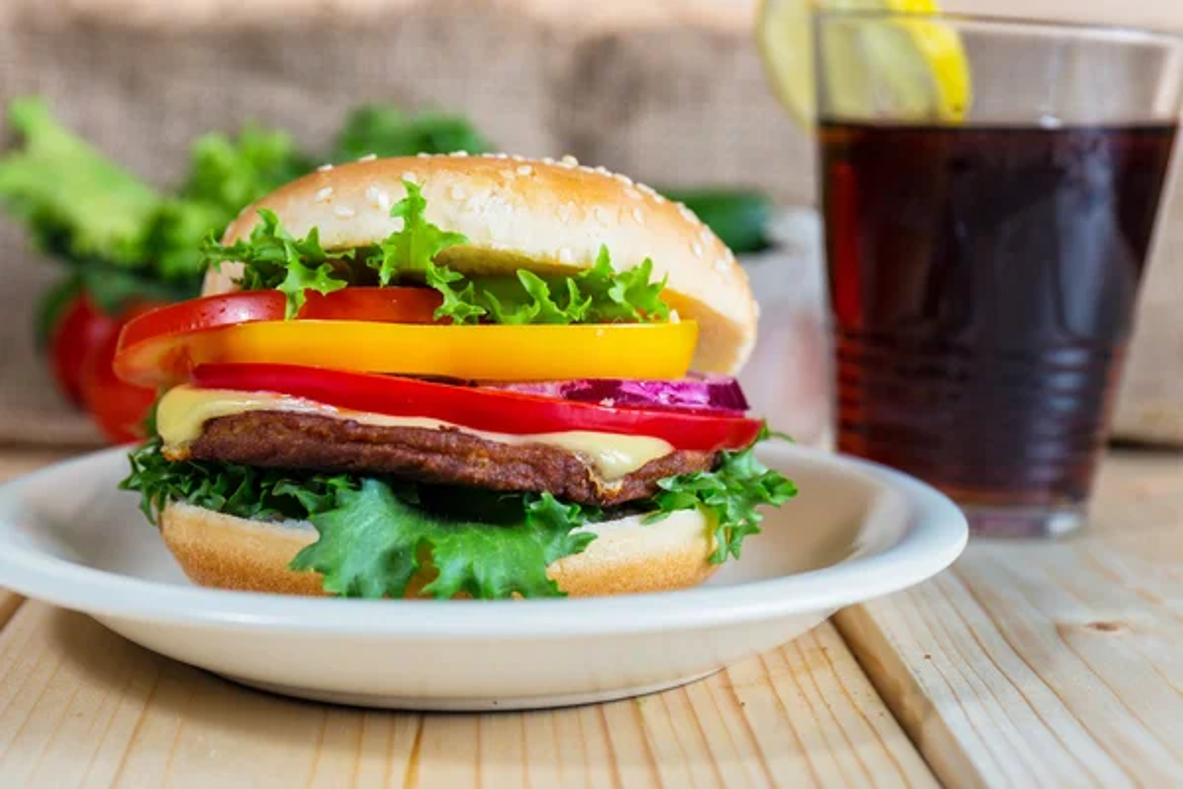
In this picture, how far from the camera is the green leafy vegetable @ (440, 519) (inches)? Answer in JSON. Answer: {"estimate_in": 15.1}
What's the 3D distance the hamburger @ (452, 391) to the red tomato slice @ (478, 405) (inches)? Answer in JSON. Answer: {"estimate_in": 0.2}
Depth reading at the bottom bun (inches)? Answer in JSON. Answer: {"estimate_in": 15.3}
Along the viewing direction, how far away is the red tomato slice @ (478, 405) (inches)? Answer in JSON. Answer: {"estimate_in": 15.2}
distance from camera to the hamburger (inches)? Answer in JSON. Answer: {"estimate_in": 15.2}
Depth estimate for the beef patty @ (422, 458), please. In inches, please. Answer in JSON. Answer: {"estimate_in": 14.9}
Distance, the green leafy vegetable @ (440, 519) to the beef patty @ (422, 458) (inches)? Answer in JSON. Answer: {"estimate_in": 0.5}
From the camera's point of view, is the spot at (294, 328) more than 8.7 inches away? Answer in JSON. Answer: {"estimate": true}
